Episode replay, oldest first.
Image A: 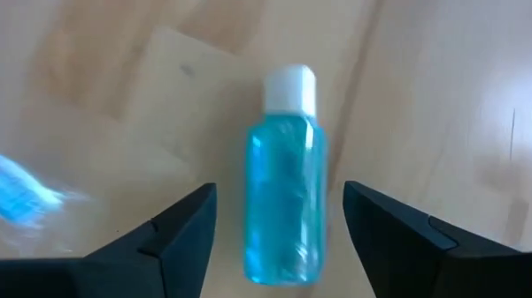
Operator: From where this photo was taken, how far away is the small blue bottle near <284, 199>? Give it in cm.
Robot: 10.8 cm
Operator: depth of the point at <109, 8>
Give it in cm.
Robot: 12.8 cm
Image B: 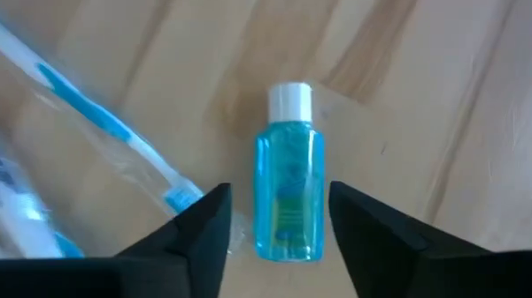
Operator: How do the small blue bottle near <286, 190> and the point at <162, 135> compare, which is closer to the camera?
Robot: The small blue bottle near <286, 190>
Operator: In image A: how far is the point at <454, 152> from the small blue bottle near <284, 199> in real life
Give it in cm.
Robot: 10.9 cm
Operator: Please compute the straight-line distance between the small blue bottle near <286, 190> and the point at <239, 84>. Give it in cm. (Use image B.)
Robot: 7.0 cm
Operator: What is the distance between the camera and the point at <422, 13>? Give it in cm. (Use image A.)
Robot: 15.8 cm
